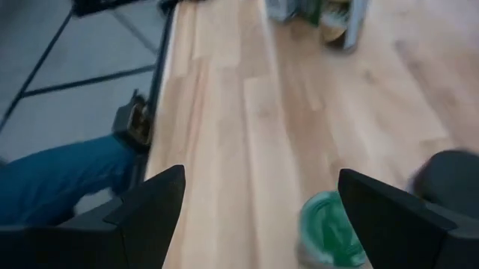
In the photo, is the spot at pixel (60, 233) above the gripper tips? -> No.
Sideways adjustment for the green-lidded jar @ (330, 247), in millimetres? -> 41 mm to the right.
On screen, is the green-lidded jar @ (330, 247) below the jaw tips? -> Yes.
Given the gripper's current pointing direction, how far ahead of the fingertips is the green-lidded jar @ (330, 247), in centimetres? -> The green-lidded jar @ (330, 247): 1.1 cm.
